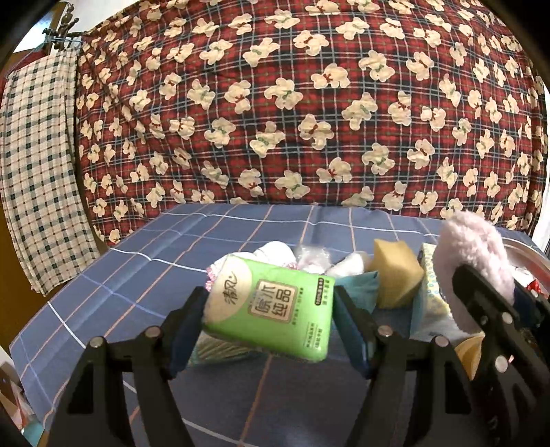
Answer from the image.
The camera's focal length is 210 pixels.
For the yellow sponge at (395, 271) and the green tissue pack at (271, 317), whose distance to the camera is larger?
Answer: When the yellow sponge at (395, 271) and the green tissue pack at (271, 317) are compared by camera distance, the farther is the yellow sponge.
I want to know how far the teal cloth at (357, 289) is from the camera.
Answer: Relative to the camera, the teal cloth at (357, 289) sits at a depth of 192 millimeters.
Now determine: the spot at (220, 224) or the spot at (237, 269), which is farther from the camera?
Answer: Comparing the spot at (220, 224) with the spot at (237, 269), the object at greater depth is the spot at (220, 224).
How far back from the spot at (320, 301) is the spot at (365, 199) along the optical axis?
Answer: Relative to the camera, the spot at (365, 199) is deeper than the spot at (320, 301) by 340 millimeters.
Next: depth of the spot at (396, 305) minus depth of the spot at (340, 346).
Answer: The difference in camera distance, the spot at (396, 305) minus the spot at (340, 346), is 25 millimeters.
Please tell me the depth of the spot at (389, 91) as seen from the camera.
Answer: The distance from the camera to the spot at (389, 91) comes out to 299 millimeters.
